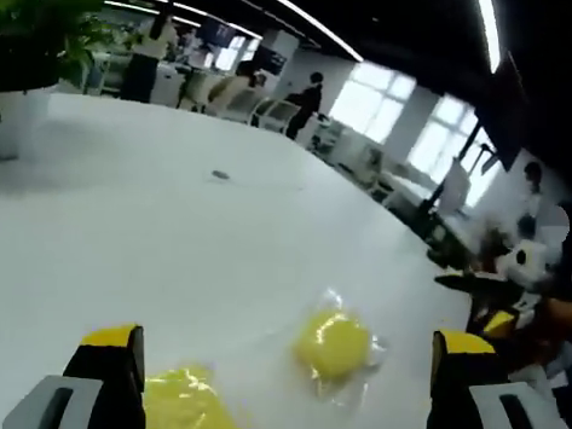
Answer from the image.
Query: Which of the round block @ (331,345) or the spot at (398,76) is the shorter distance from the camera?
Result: The round block @ (331,345), by the look of it.
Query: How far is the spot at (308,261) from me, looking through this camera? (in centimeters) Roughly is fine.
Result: It's about 42 cm away.
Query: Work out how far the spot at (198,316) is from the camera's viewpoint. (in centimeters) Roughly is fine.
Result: The camera is 24 cm from the spot at (198,316).
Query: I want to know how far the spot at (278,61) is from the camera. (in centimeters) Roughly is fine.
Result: Around 318 cm.
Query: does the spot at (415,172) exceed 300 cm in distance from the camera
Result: yes
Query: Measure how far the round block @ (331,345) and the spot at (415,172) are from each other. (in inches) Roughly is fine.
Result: They're about 172 in apart.
